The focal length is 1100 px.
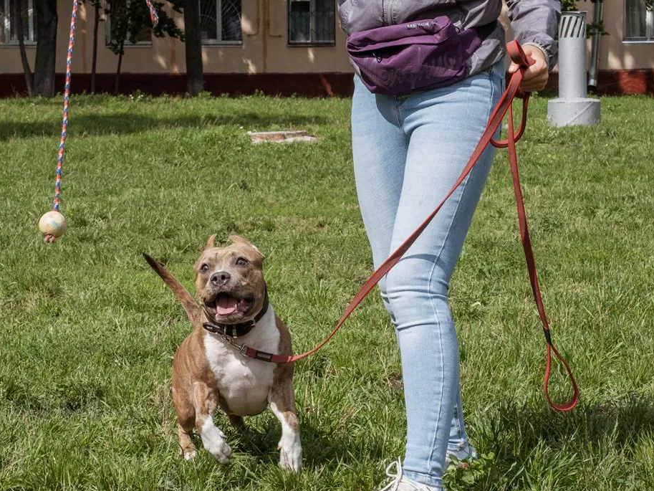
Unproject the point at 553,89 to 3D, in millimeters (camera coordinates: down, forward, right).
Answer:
(-4179, 29736, 6085)

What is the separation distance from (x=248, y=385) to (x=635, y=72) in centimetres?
2989

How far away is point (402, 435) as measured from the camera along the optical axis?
4286 mm

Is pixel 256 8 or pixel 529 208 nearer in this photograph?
pixel 529 208

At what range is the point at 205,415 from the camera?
4048 mm

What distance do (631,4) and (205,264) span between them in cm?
3036

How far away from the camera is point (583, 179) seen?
1086cm

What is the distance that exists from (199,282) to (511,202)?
238 inches

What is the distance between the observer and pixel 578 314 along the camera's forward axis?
6.12 metres

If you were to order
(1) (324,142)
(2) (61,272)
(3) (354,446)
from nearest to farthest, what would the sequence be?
1. (3) (354,446)
2. (2) (61,272)
3. (1) (324,142)

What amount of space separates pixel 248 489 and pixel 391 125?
4.48 ft

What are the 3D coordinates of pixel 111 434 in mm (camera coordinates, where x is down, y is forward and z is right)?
(767, 4405, -874)

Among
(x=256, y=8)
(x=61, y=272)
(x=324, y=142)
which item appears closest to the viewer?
(x=61, y=272)

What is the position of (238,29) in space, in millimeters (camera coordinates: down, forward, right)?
(-6409, 32623, -2643)

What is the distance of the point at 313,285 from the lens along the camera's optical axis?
7.02m

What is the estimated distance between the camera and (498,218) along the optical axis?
9214 millimetres

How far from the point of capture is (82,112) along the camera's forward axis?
19.0m

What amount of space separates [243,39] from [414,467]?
29.8 metres

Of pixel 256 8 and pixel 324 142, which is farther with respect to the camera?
pixel 256 8

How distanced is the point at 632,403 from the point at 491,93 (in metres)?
1.75

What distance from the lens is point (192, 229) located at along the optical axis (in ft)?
29.2

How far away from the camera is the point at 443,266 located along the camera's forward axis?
11.4ft

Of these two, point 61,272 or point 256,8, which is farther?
point 256,8
